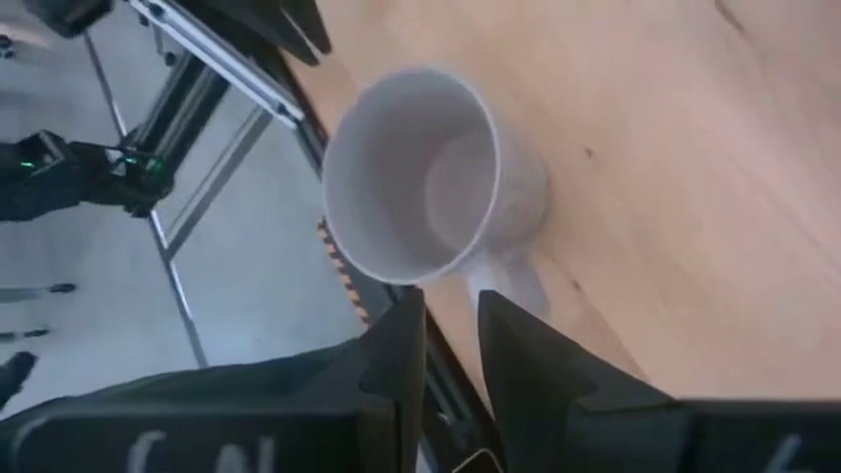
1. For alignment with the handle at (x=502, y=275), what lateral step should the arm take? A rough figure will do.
Maybe 4 cm right.
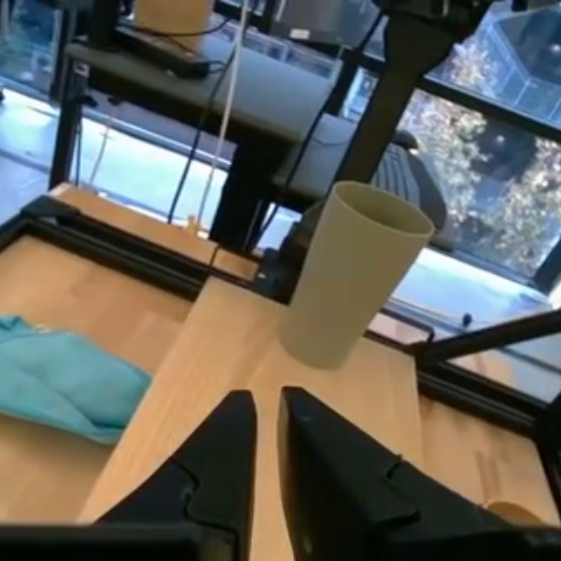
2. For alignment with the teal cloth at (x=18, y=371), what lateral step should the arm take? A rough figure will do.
Maybe 18 cm left.
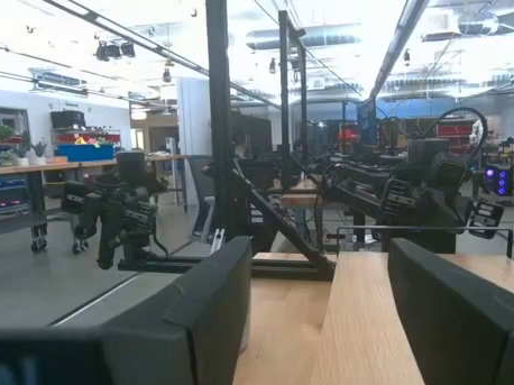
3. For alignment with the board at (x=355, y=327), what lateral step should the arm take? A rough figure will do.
Maybe 4 cm right.
